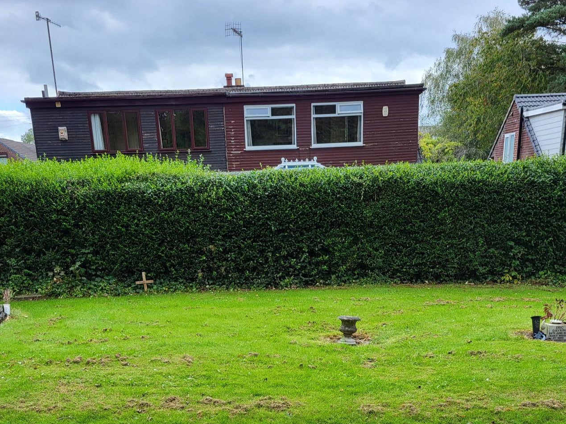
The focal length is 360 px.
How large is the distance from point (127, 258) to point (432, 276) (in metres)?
6.86

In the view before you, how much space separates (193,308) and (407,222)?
16.1 ft

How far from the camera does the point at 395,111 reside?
14660 millimetres

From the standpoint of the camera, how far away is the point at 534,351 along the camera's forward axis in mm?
4147

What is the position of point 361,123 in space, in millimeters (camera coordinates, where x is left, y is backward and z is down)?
(-3232, -14747, -3651)

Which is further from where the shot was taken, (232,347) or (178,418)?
(232,347)

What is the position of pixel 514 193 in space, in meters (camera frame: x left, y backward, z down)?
(-5.06, -7.89, -0.41)

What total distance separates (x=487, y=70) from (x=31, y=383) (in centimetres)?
2586

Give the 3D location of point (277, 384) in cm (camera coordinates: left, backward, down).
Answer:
(6, -358, 172)

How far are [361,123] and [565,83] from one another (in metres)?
14.3

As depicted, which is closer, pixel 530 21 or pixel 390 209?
pixel 390 209

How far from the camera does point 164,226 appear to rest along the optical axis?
782 centimetres

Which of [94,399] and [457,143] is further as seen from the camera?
[457,143]

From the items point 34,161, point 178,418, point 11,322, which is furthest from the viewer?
point 34,161

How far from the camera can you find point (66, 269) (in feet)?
25.5

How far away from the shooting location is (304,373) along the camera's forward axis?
379 centimetres

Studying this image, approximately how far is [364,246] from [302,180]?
2043 millimetres

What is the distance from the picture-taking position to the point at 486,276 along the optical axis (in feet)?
26.9

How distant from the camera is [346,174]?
318 inches

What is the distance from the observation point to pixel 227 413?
3091 mm

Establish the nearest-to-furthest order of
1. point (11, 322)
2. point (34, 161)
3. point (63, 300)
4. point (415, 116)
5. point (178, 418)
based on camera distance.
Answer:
point (178, 418) → point (11, 322) → point (63, 300) → point (34, 161) → point (415, 116)

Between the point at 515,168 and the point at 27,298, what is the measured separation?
1082 centimetres

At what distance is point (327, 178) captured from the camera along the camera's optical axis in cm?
799
